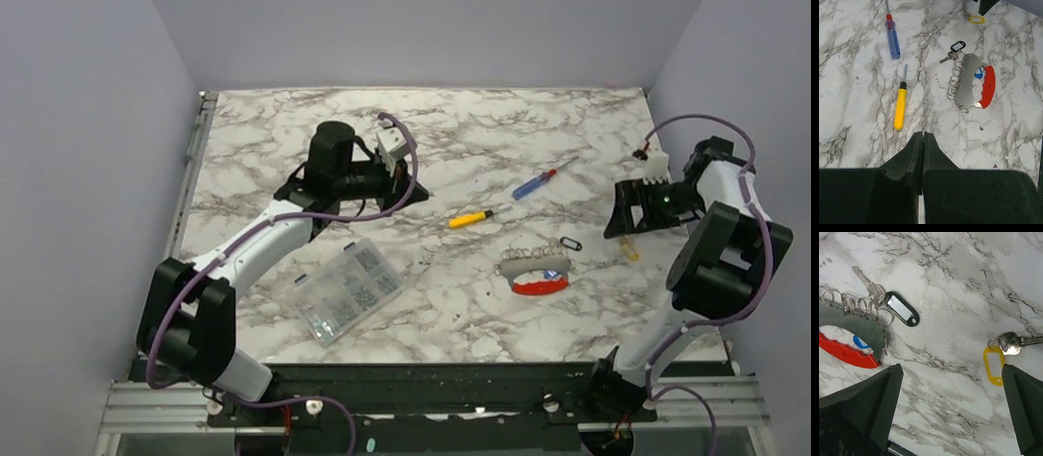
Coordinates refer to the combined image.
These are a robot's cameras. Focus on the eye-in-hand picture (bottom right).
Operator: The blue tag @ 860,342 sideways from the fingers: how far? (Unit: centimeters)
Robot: Left: 13.0 cm.
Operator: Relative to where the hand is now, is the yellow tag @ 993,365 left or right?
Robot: Right.
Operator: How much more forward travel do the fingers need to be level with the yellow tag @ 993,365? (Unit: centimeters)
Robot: 3.2 cm.
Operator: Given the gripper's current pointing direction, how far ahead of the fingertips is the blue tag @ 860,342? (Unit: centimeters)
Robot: 8.5 cm.
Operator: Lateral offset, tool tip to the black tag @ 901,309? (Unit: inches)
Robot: Left: 2.3 in.
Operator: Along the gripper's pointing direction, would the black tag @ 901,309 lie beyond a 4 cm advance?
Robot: Yes.
